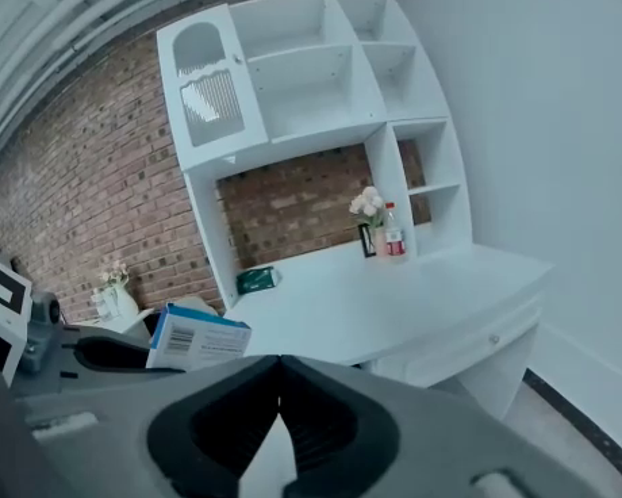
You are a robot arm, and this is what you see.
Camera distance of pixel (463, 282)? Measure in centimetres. 51.8 centimetres
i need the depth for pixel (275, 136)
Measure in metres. 0.814 metres
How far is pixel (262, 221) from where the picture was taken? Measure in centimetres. 94.8 centimetres
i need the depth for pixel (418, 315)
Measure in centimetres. 43.4 centimetres
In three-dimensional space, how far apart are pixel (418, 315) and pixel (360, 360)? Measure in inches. 7.0 inches
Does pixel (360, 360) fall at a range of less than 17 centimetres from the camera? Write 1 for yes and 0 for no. 0
